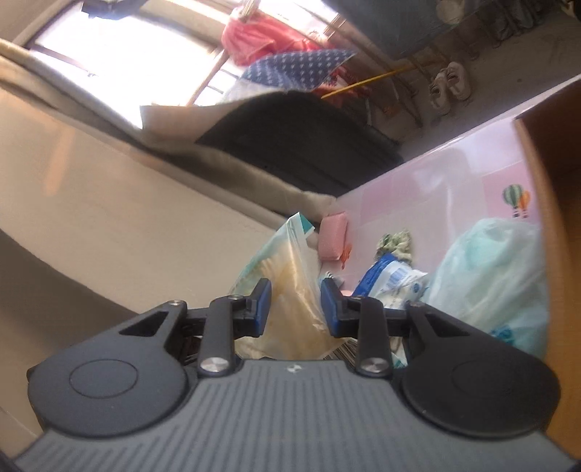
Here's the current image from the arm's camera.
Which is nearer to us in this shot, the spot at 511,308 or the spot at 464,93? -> the spot at 511,308
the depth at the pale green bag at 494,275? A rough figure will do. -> 18 centimeters
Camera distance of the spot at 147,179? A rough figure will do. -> 51 centimeters
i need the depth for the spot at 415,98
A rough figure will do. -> 127 centimeters
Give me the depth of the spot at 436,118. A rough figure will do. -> 108 centimeters
